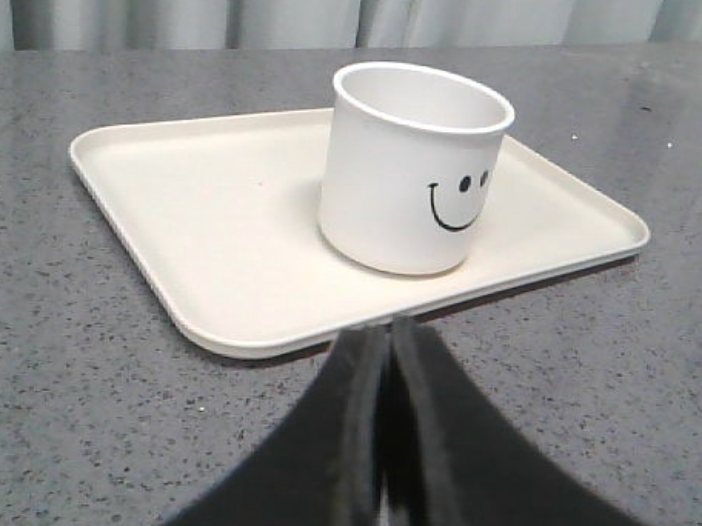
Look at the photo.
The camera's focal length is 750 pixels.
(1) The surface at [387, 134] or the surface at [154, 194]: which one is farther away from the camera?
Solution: The surface at [154, 194].
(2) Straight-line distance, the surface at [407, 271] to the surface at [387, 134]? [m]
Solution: 0.076 m.
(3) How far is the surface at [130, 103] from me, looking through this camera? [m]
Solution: 0.522 m.
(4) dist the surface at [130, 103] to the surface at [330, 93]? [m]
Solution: 0.162 m.
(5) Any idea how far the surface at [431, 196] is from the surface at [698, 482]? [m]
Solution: 0.162 m.
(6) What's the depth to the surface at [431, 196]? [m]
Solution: 0.354 m.
